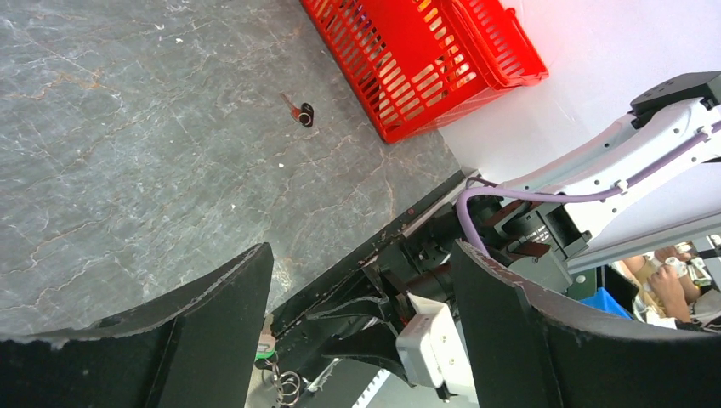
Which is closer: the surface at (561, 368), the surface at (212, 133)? the surface at (561, 368)
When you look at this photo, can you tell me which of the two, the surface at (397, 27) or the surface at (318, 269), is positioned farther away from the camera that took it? the surface at (397, 27)
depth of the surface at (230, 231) 0.407m
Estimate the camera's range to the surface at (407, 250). 0.581m
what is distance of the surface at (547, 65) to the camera 0.735m
